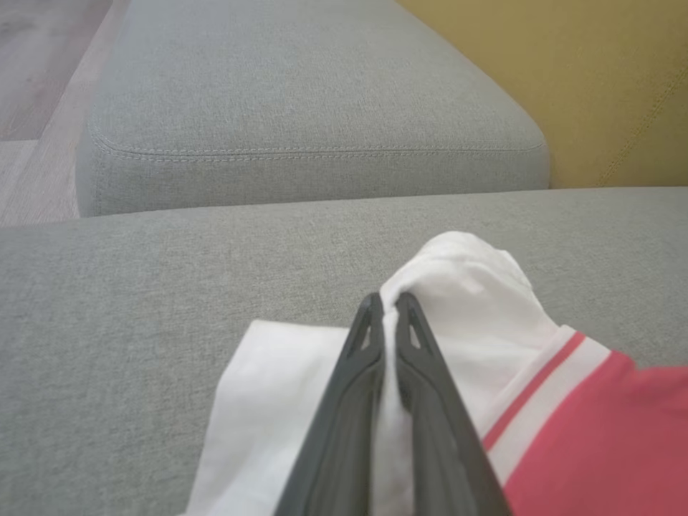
The actual distance between the point at [545, 186] and the yellow backrest at [646, 79] is close to seventeen centimetres.
The actual distance between the point at [173, 379] and the point at [81, 353] is close to four centimetres.
The actual distance between the point at [662, 141] and the point at [125, 200] is close to sixty-one centimetres.
The actual distance between the point at [53, 332] and the point at [662, 135] is close to sixty-one centimetres.
The yellow backrest at [646, 79] is at a depth of thirty-seven centimetres.
Of the point at [662, 141] and the point at [81, 353], the one farther from the camera is the point at [662, 141].
From where the picture was taken, the point at [173, 379] is about fourteen centimetres away.
In camera coordinates, the point at [662, 135] has a depth of thirty-nine centimetres.
